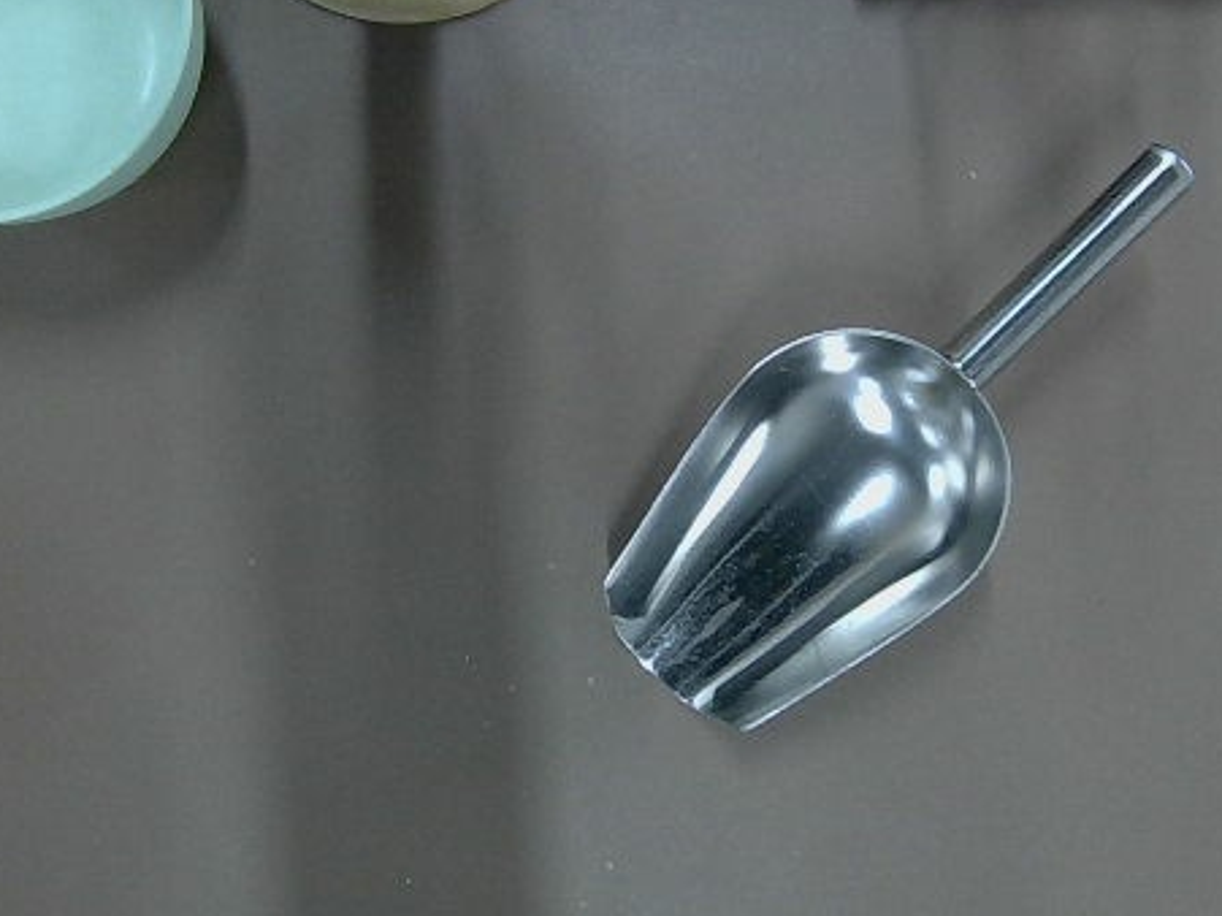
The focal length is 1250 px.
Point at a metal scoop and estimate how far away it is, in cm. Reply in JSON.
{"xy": [814, 529], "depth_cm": 41.8}
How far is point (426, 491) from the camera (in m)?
0.442
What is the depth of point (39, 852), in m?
0.437
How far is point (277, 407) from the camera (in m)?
0.443
